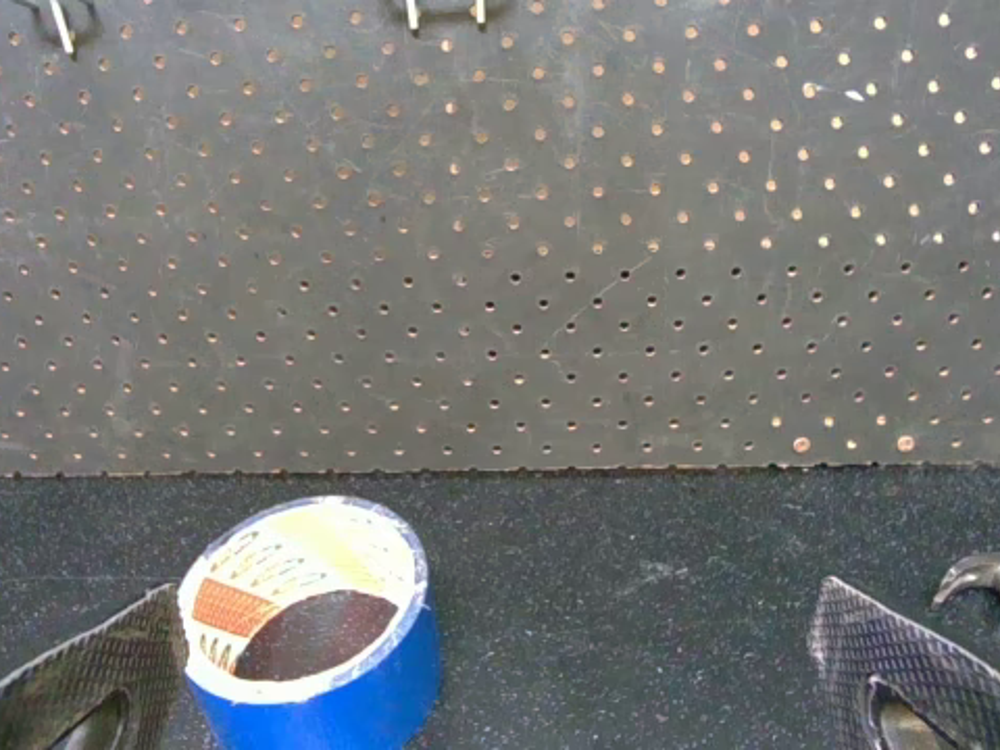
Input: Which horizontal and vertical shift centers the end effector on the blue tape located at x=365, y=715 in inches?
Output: left 1.7, down 4.8
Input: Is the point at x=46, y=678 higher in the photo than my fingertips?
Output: no
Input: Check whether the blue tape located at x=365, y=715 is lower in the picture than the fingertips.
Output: yes
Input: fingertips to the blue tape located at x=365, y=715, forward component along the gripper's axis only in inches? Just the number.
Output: 2.6
